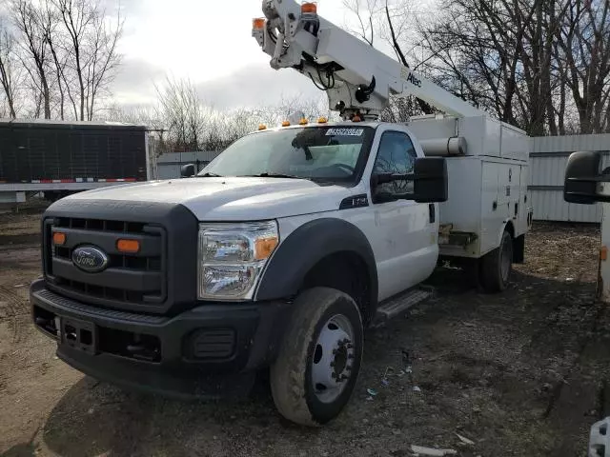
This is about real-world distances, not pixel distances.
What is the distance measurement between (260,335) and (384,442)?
1095mm

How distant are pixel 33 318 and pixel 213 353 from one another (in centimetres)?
150

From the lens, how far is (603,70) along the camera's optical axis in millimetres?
18312

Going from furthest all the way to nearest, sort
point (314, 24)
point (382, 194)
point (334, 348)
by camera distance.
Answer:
point (314, 24), point (382, 194), point (334, 348)

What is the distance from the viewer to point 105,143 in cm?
1491

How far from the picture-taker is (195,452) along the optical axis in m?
2.91

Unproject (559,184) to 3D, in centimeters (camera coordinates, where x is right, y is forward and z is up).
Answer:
(722, 1390, 126)

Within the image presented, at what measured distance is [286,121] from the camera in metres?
5.17

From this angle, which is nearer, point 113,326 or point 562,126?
point 113,326

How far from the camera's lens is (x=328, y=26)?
5.04m

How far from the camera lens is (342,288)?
3.66 metres

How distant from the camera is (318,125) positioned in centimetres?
442

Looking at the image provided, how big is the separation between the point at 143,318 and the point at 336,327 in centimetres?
125

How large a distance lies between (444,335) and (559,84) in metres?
17.2

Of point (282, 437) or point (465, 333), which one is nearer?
point (282, 437)

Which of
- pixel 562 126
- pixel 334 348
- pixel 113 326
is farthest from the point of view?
pixel 562 126

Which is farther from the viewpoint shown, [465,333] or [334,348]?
[465,333]

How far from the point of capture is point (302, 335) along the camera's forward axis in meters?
2.87

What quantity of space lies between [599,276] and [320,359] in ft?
11.8

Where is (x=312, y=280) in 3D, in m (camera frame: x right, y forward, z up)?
(0.05, 3.31, -0.35)

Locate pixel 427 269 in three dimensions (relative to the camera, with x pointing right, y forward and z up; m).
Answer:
(1.23, 4.93, -0.42)

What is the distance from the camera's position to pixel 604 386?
151 inches

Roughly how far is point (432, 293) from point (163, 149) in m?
25.2
